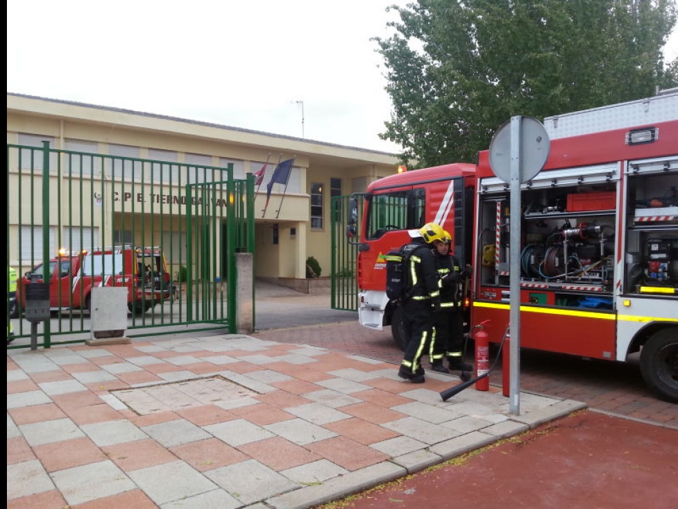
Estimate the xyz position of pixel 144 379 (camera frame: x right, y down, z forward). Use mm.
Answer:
(-2298, 1478, 6804)

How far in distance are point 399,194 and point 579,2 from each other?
850 centimetres

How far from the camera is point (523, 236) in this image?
7.33 metres

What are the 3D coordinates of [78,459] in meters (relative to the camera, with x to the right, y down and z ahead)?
(-1.92, 1.51, 4.25)

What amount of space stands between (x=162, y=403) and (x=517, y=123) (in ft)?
14.5

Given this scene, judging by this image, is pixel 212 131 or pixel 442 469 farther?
pixel 212 131

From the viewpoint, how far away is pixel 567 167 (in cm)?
660

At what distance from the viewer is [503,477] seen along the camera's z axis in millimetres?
4036

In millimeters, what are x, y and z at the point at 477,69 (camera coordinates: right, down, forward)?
(3474, -4660, 14355)

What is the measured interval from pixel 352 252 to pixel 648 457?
27.3 ft

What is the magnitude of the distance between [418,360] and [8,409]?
167 inches

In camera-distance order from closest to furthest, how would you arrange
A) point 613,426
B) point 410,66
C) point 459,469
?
point 459,469 → point 613,426 → point 410,66

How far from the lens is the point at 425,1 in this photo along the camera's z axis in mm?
15487

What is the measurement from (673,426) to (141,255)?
8000mm

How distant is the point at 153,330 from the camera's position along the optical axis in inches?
428

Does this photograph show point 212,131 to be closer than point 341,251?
No

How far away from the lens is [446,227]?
26.4 feet

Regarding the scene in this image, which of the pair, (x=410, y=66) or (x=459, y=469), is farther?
(x=410, y=66)

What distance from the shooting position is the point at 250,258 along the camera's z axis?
1068 cm

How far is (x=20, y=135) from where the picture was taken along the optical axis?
1884cm

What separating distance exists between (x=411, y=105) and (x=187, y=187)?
8341mm

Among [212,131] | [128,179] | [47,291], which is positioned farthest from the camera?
[212,131]

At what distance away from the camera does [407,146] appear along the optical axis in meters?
16.2
